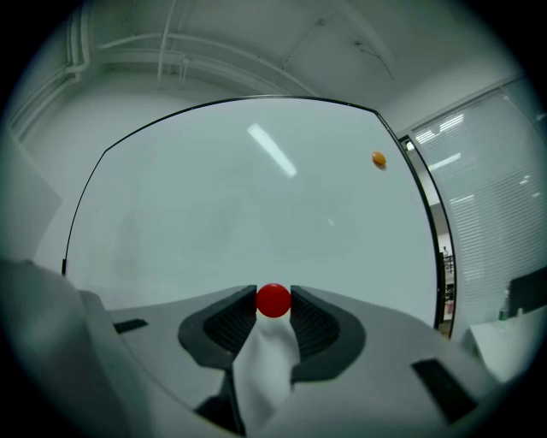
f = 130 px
**Judging by depth only, is the point at (329, 121) nearer to the viewer than the point at (202, 195)?**
nope

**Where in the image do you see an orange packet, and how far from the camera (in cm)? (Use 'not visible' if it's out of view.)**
not visible

**Estimate the distance that separates the small round red magnet at (273, 301) and the point at (180, 201). (Use 'not visible' if it's out of view.)**
18.7 cm

